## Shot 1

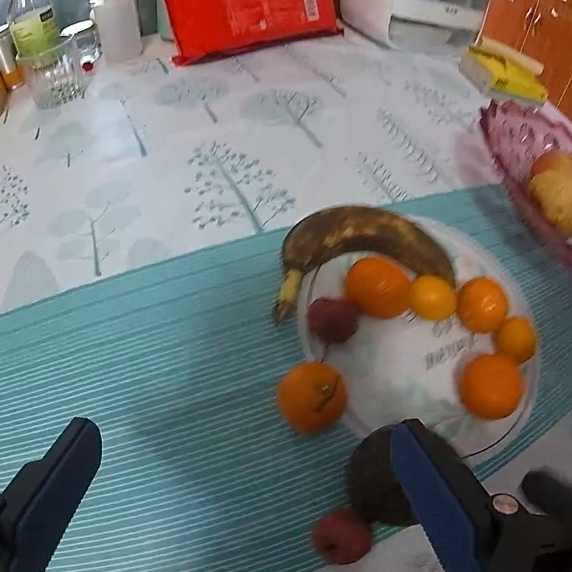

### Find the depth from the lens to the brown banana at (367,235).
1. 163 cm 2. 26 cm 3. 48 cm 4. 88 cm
2

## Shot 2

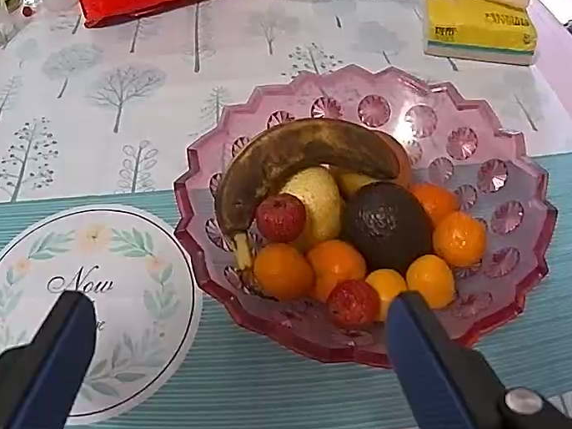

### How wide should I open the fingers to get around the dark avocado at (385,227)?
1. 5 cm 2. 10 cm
1

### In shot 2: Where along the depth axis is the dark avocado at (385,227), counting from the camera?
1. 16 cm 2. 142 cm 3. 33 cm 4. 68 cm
3

